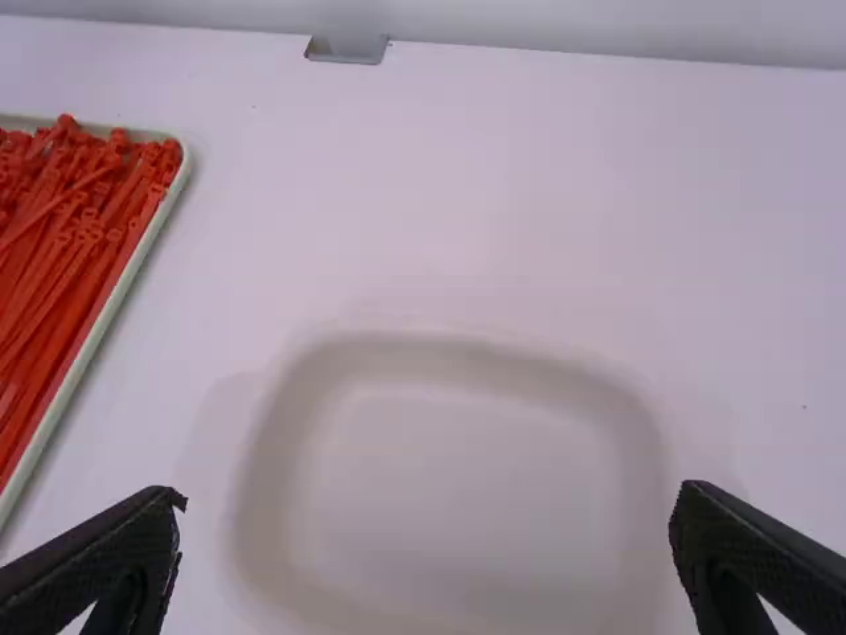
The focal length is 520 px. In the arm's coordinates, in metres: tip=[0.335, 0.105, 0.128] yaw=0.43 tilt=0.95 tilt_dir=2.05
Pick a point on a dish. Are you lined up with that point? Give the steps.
Dish: pixel (451, 488)
Spot straight below the gripper: (454, 566)
Offset right in the image ≈ 0.000 m
Offset up in the image ≈ 0.034 m
Image right, in the arm's axes = (cos(yaw), sin(yaw)) = (cos(0.43), sin(0.43)) = (0.909, 0.417)
Image up, in the arm's axes = (-sin(yaw), cos(yaw)) = (-0.417, 0.909)
Move = offset right × image right + offset up × image up = 0.000 × (0.909, 0.417) + 0.034 × (-0.417, 0.909) = (-0.014, 0.031) m
Goal = tip + move = (0.335, 0.105) + (-0.014, 0.031) = (0.321, 0.136) m
Length of the move = √((-0.014)² + 0.031²) = 0.034 m
Lined up (within 0.02 m)? 0.034 ≥ 0.02, so no
